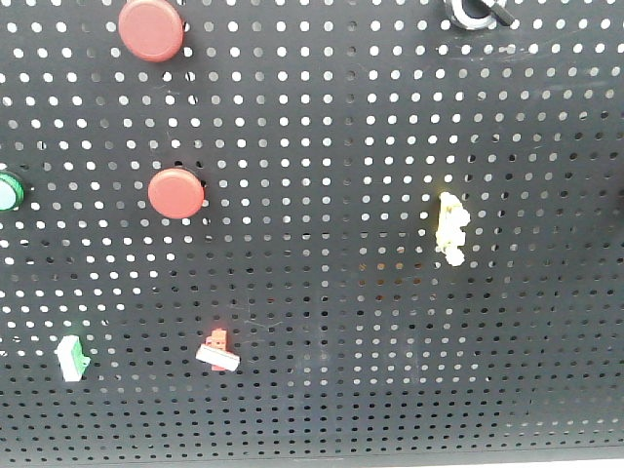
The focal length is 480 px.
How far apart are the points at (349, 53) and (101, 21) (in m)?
0.165
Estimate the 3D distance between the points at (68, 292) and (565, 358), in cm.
45.6
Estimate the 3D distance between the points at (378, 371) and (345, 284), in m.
0.104
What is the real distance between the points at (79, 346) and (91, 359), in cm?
2.0
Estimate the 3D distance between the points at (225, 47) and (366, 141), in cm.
11.9
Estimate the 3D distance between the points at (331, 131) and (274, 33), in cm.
7.7
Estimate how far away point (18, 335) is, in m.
0.420
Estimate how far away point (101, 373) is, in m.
0.442
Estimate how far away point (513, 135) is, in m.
0.363
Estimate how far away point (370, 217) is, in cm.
38.6
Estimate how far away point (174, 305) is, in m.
0.412
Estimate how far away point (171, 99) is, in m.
0.337
